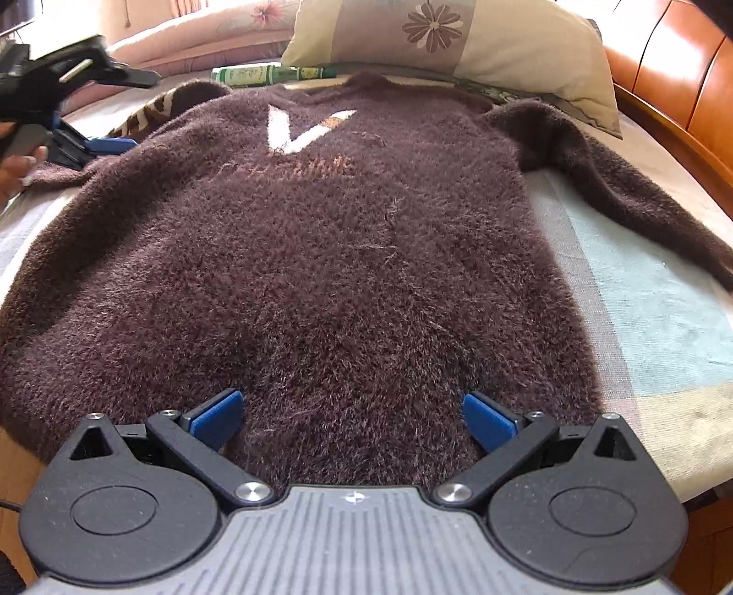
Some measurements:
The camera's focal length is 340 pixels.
Please determine whether the green bottle at (270,74) is closer to the camera than the patterned brown-and-white fabric at (146,112). True or false? -> false
In the actual world, the surface at (247,40) is how far from the green bottle at (270,74)? [m] -> 0.346 m
distance camera the surface at (398,30)
[m] -> 0.446 m
Distance between the fuzzy dark brown sweater at (330,256) and the patterned brown-and-white fabric at (146,112) please
[m] -> 0.426 m
Need depth of the fuzzy dark brown sweater at (330,256) from the camera. [m] -> 0.195 m
